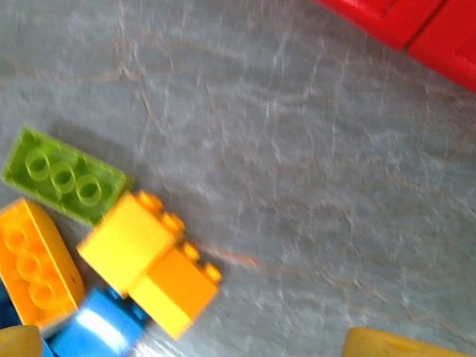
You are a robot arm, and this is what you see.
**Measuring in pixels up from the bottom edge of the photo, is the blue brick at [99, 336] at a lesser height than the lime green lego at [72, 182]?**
yes

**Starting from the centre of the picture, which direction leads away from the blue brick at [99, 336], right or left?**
right

